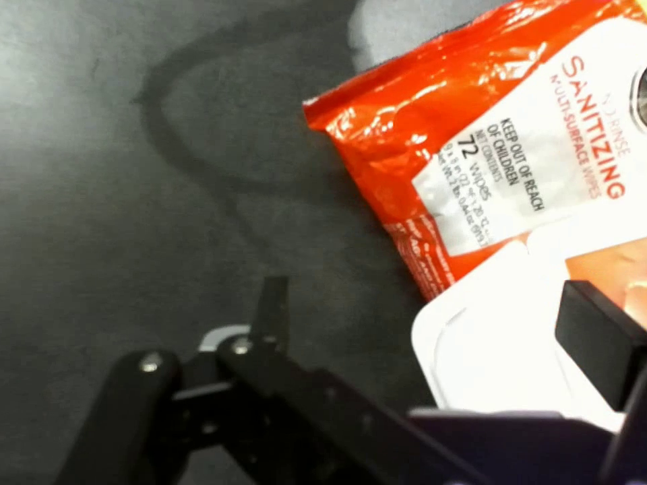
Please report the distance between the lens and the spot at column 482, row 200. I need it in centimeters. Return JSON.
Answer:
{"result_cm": 18.9}
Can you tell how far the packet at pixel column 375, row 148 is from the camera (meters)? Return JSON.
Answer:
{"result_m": 0.184}
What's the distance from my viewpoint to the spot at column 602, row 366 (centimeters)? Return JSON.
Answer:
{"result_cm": 13.4}
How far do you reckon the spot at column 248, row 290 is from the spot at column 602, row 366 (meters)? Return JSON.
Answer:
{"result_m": 0.144}
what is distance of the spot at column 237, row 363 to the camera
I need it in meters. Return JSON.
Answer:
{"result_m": 0.107}
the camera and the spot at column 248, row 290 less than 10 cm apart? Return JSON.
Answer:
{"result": false}
